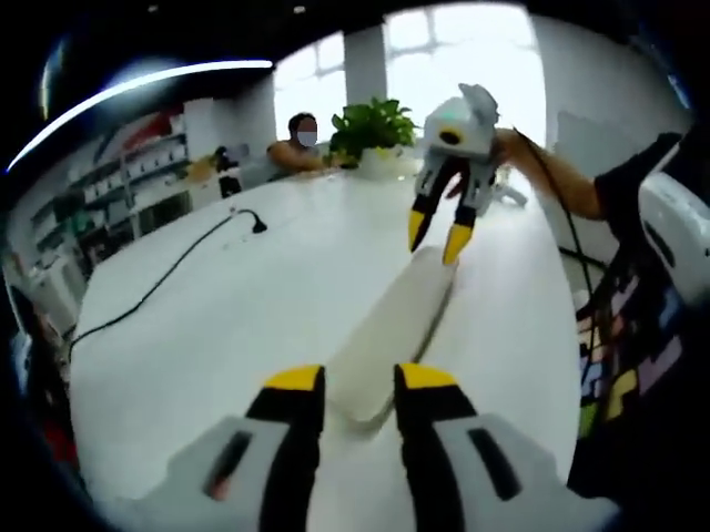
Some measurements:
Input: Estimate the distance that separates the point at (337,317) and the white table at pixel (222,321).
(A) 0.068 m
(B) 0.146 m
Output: B
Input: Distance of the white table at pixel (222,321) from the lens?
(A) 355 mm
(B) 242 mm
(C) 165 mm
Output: B
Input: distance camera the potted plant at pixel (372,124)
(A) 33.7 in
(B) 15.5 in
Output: A
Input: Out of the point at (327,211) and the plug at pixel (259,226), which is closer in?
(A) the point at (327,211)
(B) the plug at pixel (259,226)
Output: B
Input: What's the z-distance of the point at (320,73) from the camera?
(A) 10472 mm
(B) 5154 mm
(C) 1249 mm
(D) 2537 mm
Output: D
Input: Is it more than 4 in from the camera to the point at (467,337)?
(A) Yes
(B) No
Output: A
